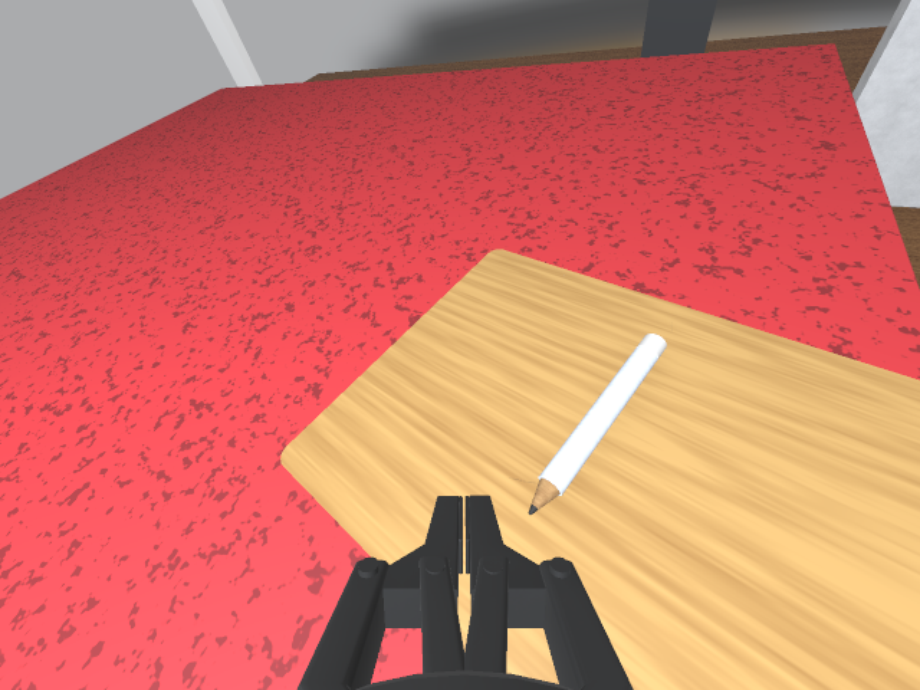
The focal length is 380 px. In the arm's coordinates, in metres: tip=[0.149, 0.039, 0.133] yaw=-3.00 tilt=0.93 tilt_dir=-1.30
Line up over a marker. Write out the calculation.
Marker: pixel (597, 421)
Going straight down, the gripper lands at: (497, 574)
Error right in the image ≈ 0.064 m
Error up in the image ≈ 0.073 m
Image right, in the arm's axes = (cos(yaw), sin(yaw)) = (cos(-3.00), sin(-3.00)) = (-0.990, -0.141)
Image up, in the arm's axes = (-sin(yaw), cos(yaw)) = (0.141, -0.990)
Move = error right × image right + error up × image up = 0.064 × (-0.990, -0.141) + 0.073 × (0.141, -0.990) = (-0.053, -0.081) m
Goal = tip + move = (0.149, 0.039) + (-0.053, -0.081) = (0.096, -0.042) m
Distance to move = √((-0.053)² + (-0.081)²) = 0.097 m
Lined up already (within 0.02 m)? 0.097 ≥ 0.02, so no
